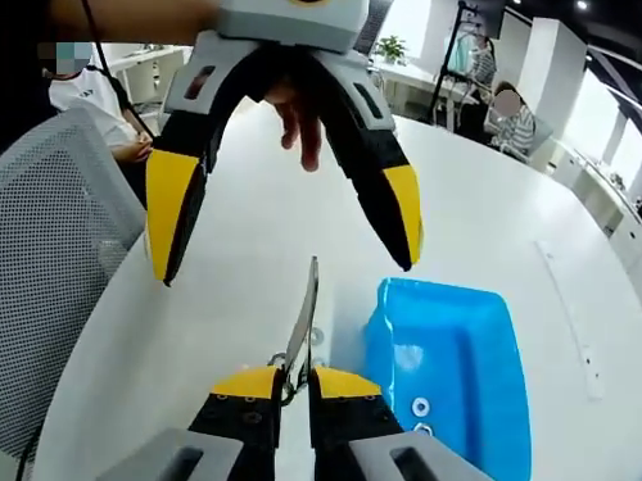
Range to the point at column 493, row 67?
approx. 163.9 centimeters
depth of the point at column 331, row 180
approx. 37.5 centimeters
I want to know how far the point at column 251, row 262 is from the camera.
approx. 24.8 centimeters
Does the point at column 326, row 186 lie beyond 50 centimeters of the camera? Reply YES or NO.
NO
